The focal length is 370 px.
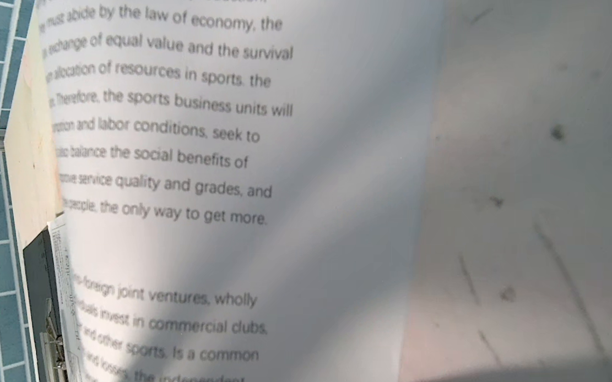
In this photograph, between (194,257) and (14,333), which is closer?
(194,257)

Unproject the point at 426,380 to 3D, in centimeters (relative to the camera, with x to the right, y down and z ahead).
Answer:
(2.7, 4.2, 9.0)

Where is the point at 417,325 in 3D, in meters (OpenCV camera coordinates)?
(0.025, 0.030, 0.091)

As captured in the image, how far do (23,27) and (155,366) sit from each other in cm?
51.0

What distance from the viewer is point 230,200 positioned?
0.083 meters

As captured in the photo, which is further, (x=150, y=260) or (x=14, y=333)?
(x=14, y=333)

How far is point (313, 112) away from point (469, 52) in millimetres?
32

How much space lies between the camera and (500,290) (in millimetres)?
79

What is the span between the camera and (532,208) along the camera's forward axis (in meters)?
0.076

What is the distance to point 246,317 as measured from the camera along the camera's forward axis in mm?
85

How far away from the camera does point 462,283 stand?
84 millimetres

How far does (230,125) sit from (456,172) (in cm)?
4.9

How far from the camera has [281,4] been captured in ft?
0.275

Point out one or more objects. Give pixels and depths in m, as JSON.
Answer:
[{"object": "text sheet", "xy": [219, 161], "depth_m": 0.082}]

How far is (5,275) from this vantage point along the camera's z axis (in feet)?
1.957

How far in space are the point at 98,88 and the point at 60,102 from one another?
13mm

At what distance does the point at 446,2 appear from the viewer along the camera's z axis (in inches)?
3.34
